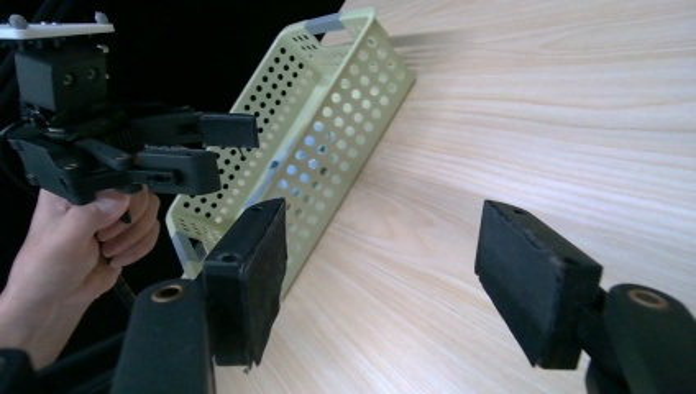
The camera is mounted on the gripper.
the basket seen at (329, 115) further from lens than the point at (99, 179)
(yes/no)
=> yes
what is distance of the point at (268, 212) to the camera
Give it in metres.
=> 0.093 m
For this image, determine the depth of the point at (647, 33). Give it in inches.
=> 8.8 in
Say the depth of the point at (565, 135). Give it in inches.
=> 9.1 in
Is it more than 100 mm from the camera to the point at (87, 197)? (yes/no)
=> yes
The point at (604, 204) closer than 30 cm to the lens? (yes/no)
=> yes
